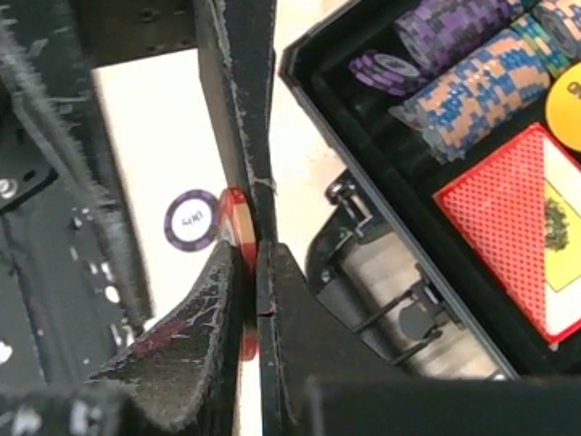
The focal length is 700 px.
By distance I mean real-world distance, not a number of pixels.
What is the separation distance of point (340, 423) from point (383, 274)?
1.107 feet

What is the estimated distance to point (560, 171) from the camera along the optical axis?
33.6cm

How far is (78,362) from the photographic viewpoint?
0.42 metres

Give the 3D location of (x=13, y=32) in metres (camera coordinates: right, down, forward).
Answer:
(-0.055, -0.037, 0.134)

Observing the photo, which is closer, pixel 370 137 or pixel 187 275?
pixel 370 137

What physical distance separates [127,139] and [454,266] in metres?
0.25

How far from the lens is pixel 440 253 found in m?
0.33

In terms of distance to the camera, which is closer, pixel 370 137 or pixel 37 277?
pixel 370 137

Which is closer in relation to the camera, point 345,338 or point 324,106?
point 345,338

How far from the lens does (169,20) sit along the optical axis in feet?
0.61

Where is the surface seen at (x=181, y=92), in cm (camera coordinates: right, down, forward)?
(-7.4, -8.5, 46.5)

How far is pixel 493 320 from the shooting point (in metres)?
0.32

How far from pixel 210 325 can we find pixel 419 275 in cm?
26.8

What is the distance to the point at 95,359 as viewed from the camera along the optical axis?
1.377 feet

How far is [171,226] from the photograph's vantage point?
17.17 inches

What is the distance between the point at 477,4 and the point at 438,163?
0.284ft

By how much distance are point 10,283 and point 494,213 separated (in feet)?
1.01

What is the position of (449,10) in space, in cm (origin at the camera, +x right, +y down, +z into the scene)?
(8.4, -11.0, 36.2)

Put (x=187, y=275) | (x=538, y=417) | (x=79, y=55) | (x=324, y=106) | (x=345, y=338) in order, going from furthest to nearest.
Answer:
(x=187, y=275), (x=324, y=106), (x=79, y=55), (x=345, y=338), (x=538, y=417)

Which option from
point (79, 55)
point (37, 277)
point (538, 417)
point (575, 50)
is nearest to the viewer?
point (538, 417)

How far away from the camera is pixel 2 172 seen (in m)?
0.48

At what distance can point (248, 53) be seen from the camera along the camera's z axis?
150mm

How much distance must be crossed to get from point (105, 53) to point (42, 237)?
0.988 ft
